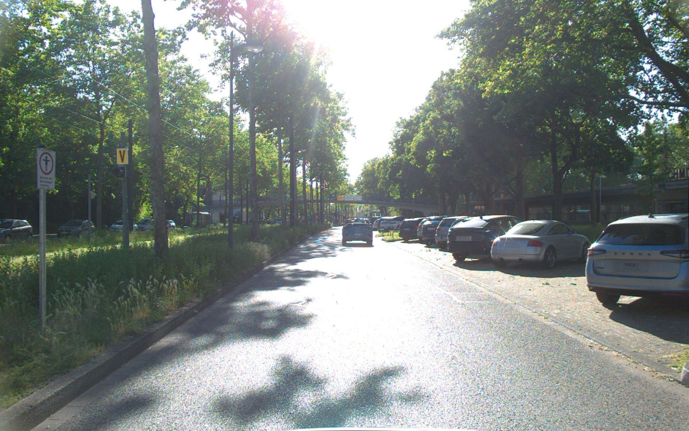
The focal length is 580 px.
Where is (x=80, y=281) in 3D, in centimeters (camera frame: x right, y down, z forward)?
(-398, 97, 855)

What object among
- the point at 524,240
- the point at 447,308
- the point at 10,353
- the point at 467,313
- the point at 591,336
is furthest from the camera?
the point at 524,240

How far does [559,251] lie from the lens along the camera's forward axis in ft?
54.9

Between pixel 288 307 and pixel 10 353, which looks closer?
pixel 10 353

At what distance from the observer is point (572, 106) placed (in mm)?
28280

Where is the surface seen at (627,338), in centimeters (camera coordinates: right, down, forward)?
(359, 156, 751)

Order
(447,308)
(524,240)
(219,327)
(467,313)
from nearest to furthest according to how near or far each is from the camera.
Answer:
(219,327)
(467,313)
(447,308)
(524,240)

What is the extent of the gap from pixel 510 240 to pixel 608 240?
733cm

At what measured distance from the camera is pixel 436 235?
27.5m

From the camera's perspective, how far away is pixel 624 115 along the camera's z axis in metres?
34.0

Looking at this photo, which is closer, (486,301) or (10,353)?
(10,353)

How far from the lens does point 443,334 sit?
7.87 meters

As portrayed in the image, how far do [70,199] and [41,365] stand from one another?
215ft

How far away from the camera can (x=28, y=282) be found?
8.37 meters

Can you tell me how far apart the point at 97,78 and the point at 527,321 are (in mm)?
32469

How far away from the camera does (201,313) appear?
9231mm

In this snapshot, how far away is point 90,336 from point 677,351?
659 cm

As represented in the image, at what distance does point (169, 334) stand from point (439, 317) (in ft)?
13.5

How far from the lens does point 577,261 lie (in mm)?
16180

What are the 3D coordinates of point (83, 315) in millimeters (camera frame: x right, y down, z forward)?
(-3451, 1281, 7511)

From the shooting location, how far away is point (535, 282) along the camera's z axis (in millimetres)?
13592

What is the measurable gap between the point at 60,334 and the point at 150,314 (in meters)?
1.50

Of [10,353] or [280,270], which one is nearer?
[10,353]
